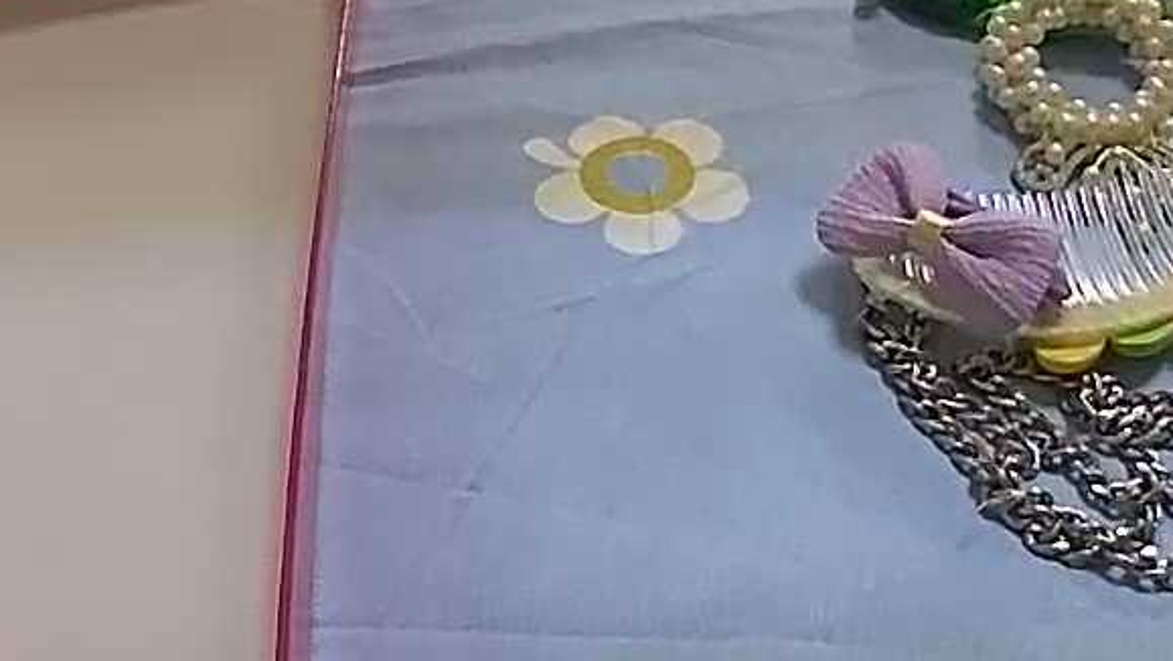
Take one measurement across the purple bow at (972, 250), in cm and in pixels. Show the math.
Real size ≈ 4.9 cm
Opposite edges: (845, 182), (1056, 295)
Apparent size = sqrt((1056 - 845)^2 + (295 - 182)^2) = 239 px
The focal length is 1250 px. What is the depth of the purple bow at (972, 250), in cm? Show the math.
Distance = focal length * real size / apparent size = 1250 * 4.9 / 239 = 25.6 cm
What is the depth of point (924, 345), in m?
0.250
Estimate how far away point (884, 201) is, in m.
0.248
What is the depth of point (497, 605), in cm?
21.0
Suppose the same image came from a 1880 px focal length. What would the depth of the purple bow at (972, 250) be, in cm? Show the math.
Distance = focal length * real size / apparent size = 1880 * 4.9 / 239 = 38.5 cm
